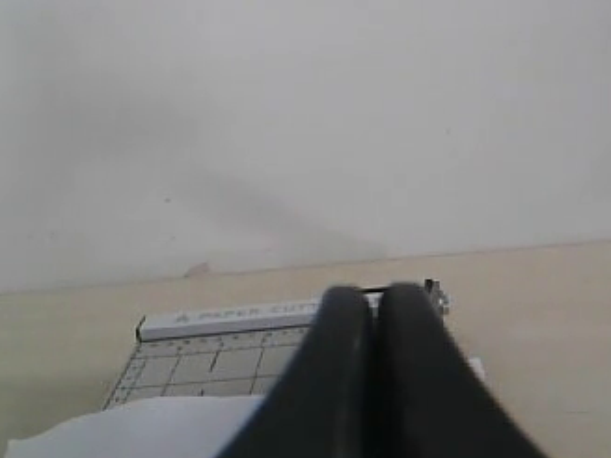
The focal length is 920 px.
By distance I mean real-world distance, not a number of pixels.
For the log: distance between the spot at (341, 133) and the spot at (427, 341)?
59.3 cm
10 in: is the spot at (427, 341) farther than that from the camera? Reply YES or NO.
NO
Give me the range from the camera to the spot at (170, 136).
71.3 cm
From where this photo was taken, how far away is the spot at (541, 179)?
68.1 cm
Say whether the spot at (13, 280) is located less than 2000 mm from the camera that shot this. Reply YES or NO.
YES
